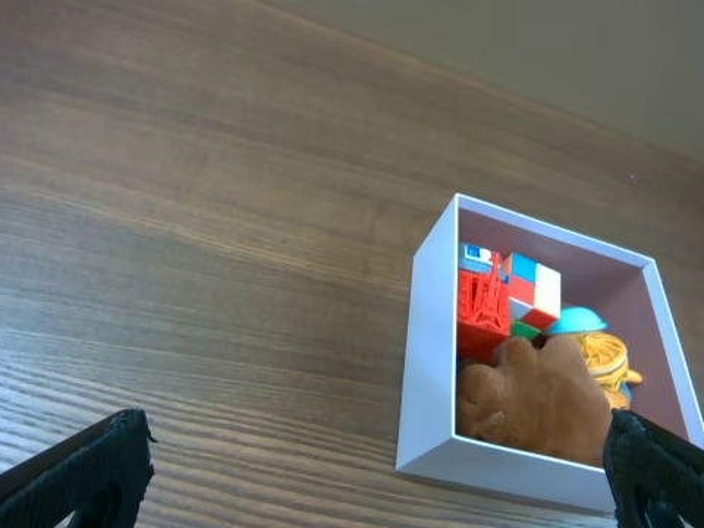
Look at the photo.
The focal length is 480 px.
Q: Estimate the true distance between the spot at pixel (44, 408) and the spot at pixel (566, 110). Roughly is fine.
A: 690 mm.
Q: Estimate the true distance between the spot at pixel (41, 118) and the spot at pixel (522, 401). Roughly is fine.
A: 444 mm.
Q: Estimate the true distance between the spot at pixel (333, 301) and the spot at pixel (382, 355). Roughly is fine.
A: 59 mm.
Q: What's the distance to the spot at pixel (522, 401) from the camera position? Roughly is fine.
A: 311 mm.
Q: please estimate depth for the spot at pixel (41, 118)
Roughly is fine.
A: 414 mm.
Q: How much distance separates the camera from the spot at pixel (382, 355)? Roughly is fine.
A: 376 mm.
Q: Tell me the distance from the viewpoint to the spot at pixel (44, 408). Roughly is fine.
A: 296 mm.
